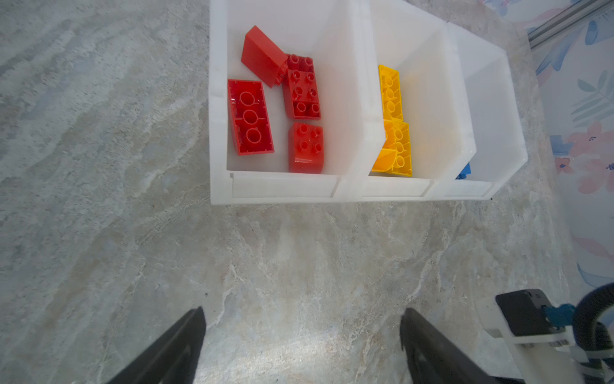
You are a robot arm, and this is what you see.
**Question:** Looking at this photo, is point x=387, y=55 or the red bin at x=285, y=189 farther from where the picture was taken?
**Answer:** point x=387, y=55

**Question:** Depth of point x=172, y=309 from the viewer? Report lengths in centimetres.
**Answer:** approx. 16.9 centimetres

**Question:** What's the camera depth reading for point x=125, y=314? Report lengths in centimetres.
**Answer:** approx. 15.8 centimetres

**Question:** what is distance of point x=248, y=272 to the camera
Report lengths in centimetres.
**Answer:** approx. 19.5 centimetres

**Question:** How much distance separates the camera from point x=65, y=341? Report lengths in centimetres.
**Answer:** approx. 14.4 centimetres

**Question:** What's the distance to point x=328, y=303 from the camera position? Report lengths in centimetres.
**Answer:** approx. 22.0 centimetres

**Question:** does point x=64, y=98 sit further than 10 centimetres away from the lens
(yes/no)
**Answer:** yes

